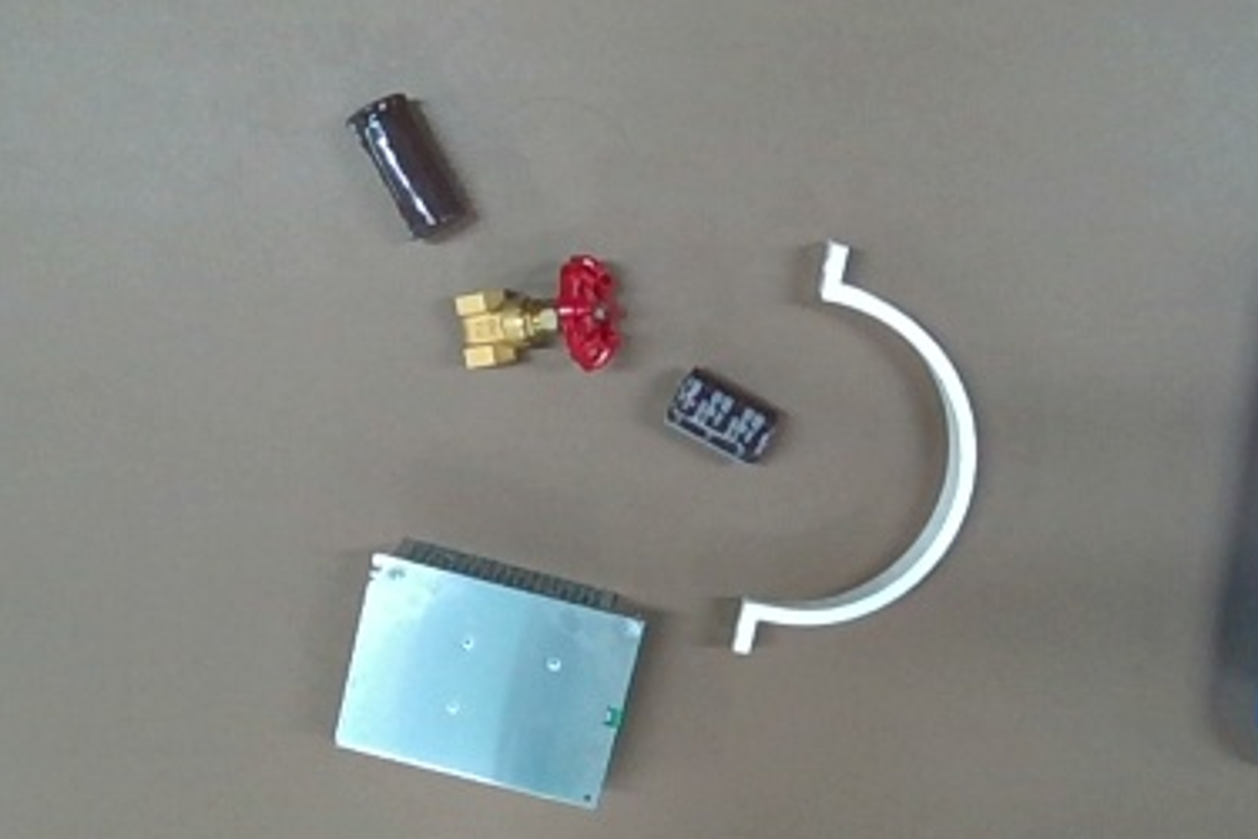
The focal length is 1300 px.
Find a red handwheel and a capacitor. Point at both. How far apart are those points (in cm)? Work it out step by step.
Red handwheel: at (588, 313), depth ≈ 57.5 cm
Capacitor: at (394, 132), depth ≈ 58.5 cm
Offset across the image ≈ 12.1 cm
Depth offset = 58.5 - 57.5 = 1.0 cm
Distance = √(offset across the image² + depth offset²) = √(12.1² + 1.0²) = 12.1 cm
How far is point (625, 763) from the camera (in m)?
0.657
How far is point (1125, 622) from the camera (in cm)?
63.8
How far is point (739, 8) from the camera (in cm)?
59.2
